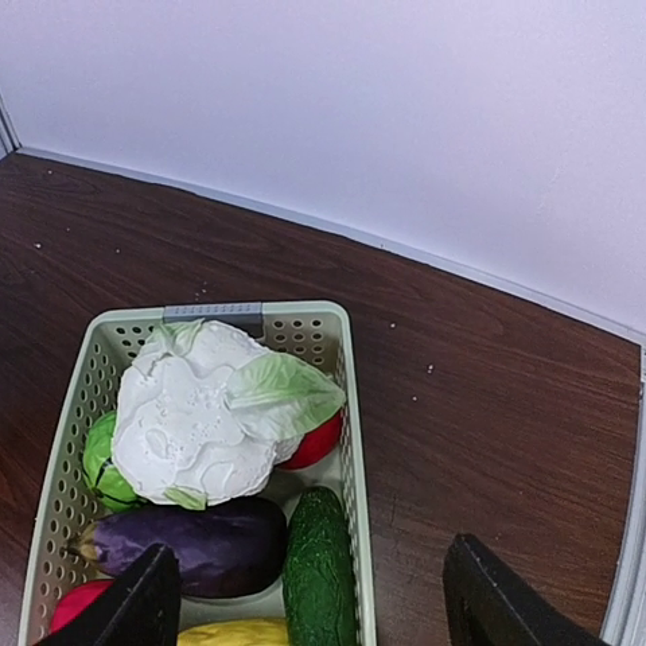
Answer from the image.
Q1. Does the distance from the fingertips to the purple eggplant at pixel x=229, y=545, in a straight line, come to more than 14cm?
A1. yes

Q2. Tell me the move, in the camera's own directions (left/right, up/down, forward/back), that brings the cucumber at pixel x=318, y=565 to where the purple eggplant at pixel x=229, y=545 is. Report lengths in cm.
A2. left by 5.2cm / up by 1.1cm / forward by 0.4cm

